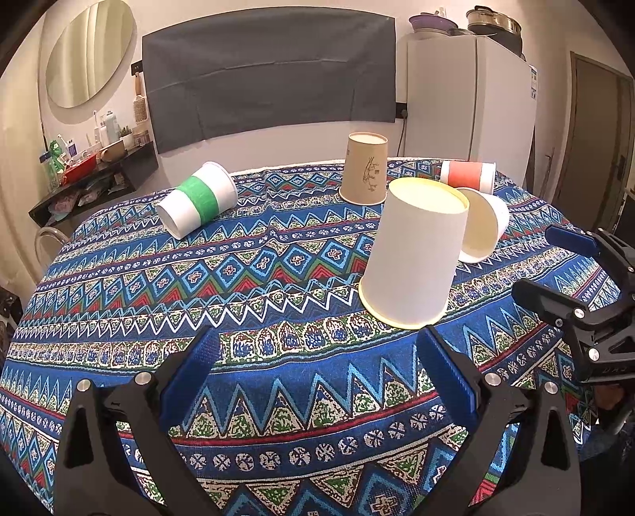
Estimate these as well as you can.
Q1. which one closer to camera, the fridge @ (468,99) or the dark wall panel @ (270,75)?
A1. the fridge

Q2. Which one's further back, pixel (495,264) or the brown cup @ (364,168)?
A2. the brown cup @ (364,168)

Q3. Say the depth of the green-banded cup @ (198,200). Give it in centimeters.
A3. 25.8 centimeters

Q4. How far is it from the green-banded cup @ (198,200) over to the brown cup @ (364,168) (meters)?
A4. 0.207 meters

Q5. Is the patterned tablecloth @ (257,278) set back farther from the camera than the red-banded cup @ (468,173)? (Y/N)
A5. N

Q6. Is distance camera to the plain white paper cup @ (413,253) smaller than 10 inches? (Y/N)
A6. Y

